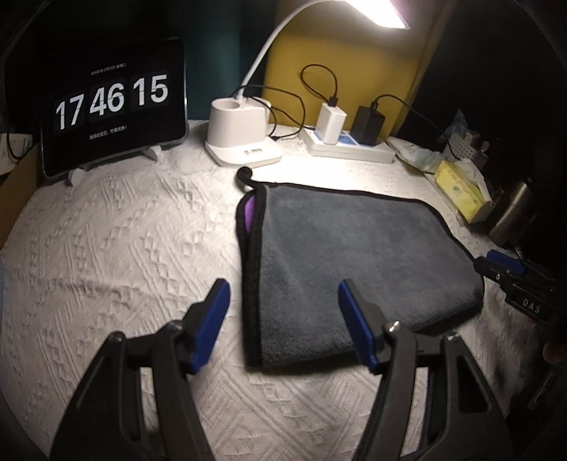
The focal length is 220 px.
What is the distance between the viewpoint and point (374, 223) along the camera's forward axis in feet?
0.826

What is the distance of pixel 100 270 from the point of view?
147 mm

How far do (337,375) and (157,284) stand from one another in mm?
164

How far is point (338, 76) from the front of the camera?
1.004 ft

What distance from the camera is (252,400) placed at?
4.58 inches

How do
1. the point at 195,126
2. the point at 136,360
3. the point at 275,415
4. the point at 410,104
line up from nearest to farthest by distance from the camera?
1. the point at 136,360
2. the point at 275,415
3. the point at 195,126
4. the point at 410,104

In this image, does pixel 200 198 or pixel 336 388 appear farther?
pixel 200 198

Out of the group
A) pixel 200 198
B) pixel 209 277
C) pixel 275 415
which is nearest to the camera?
pixel 275 415

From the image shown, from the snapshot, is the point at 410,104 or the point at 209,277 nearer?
the point at 209,277

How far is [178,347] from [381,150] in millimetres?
440

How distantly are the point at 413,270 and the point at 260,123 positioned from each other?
0.286 meters

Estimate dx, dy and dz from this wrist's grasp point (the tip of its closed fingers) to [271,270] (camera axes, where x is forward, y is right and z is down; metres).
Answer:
(0.039, -0.008, -0.002)

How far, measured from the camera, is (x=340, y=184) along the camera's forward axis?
0.307m

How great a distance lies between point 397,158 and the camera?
431mm

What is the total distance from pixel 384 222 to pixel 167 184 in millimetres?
273

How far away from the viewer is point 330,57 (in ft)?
0.913

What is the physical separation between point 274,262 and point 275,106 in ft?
1.033

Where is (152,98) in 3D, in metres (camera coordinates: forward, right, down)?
(0.235, -0.190, -0.192)

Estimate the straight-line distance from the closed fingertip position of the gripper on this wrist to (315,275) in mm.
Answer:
62

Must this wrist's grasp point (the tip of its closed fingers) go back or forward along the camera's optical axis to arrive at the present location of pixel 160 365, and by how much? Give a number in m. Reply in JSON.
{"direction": "back", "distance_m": 0.078}

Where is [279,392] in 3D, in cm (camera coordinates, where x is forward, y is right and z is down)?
(12.4, -0.1, 11.8)

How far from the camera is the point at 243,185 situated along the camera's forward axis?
259 mm

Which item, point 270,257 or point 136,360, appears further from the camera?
point 270,257

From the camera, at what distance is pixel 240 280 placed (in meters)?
0.179

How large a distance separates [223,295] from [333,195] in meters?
0.205

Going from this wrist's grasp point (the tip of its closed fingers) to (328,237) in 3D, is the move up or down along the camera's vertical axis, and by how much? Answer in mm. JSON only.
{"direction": "up", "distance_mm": 26}

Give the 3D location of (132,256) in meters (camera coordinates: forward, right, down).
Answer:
(0.166, -0.139, 0.026)
